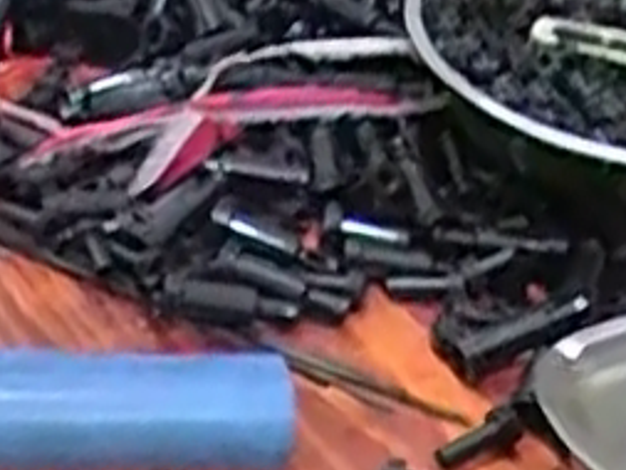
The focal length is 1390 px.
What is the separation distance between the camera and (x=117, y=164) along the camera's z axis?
2.376 ft

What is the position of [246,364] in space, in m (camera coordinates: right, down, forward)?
(-0.029, 0.056, 0.599)

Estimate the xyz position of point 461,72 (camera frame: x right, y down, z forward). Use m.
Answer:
(0.077, -0.084, 0.723)

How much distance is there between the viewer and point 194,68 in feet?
2.606

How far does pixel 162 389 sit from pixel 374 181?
0.625 ft

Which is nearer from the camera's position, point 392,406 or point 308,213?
point 392,406

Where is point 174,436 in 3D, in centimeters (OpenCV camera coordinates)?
(-5.8, 8.4, 57.8)

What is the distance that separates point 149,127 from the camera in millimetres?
724

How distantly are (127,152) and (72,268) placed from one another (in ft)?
0.271

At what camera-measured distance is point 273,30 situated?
83.4 cm

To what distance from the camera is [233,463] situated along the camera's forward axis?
0.579 m

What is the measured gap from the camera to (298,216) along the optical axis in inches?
28.37

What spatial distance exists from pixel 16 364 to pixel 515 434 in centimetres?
21.7

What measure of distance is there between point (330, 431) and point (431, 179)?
7.13 inches

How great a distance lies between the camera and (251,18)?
0.833 meters

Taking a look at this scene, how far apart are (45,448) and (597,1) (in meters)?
0.442

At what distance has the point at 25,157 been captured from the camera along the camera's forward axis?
717 mm

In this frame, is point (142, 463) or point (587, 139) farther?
point (587, 139)

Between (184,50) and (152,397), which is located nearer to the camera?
(152,397)

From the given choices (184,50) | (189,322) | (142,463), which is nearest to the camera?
(142,463)

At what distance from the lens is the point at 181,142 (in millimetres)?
712

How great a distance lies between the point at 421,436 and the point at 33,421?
0.555 ft

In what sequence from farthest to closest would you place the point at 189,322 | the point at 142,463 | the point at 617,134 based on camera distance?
1. the point at 617,134
2. the point at 189,322
3. the point at 142,463
